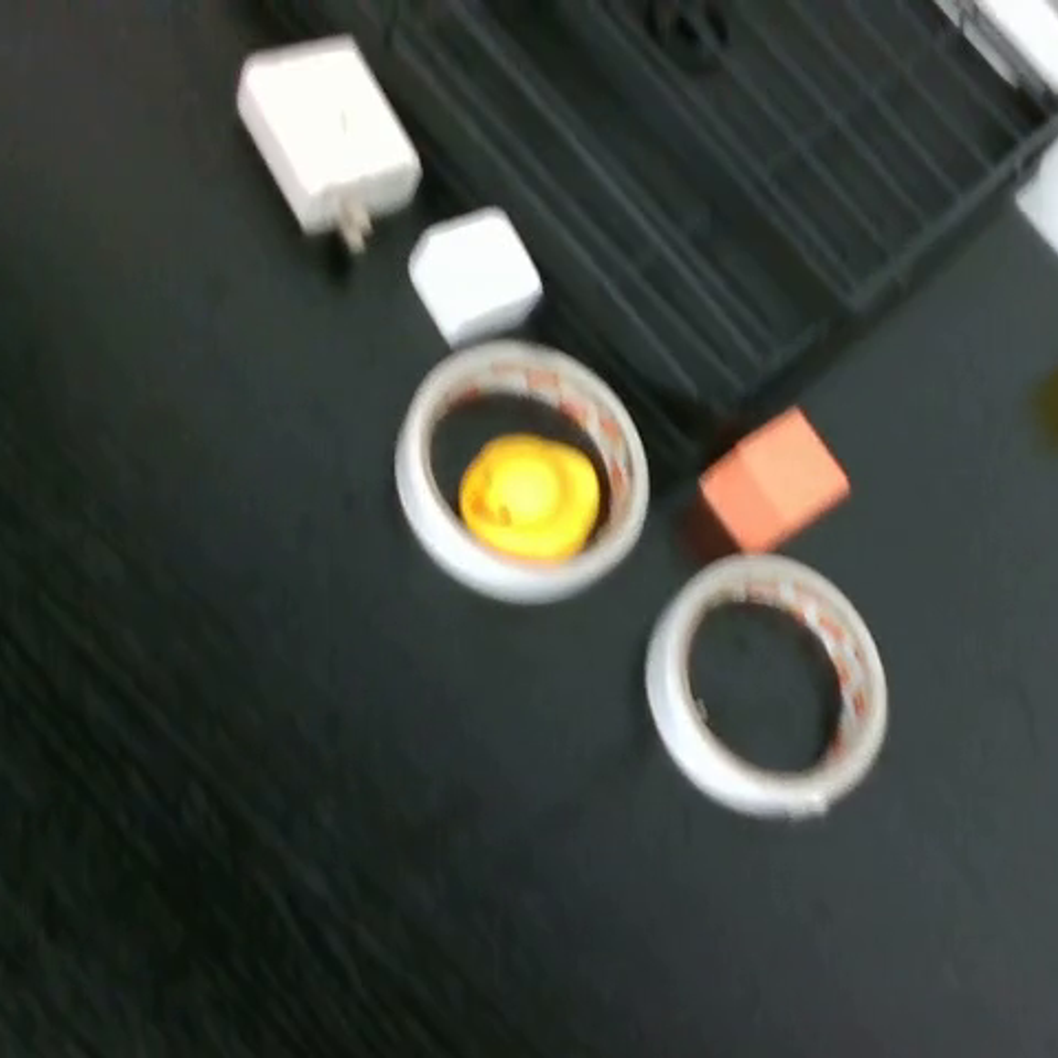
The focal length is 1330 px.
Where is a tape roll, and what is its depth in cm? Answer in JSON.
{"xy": [499, 369], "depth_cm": 50.7}
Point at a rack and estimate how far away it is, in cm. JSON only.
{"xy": [728, 177], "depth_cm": 58.6}
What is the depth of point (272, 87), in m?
0.489
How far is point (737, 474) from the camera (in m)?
0.522
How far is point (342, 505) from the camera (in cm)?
47.3
